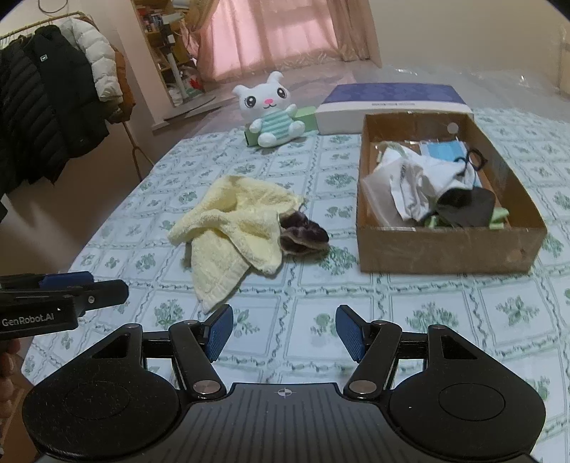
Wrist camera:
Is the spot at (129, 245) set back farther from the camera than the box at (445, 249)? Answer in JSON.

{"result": true}

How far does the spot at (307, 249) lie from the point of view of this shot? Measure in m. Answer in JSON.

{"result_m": 0.308}

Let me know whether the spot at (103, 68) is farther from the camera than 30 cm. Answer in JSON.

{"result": true}

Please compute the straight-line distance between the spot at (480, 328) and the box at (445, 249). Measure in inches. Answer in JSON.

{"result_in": 3.4}

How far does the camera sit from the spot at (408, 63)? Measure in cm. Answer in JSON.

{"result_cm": 99.5}

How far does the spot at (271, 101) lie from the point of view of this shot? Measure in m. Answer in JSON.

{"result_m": 0.527}

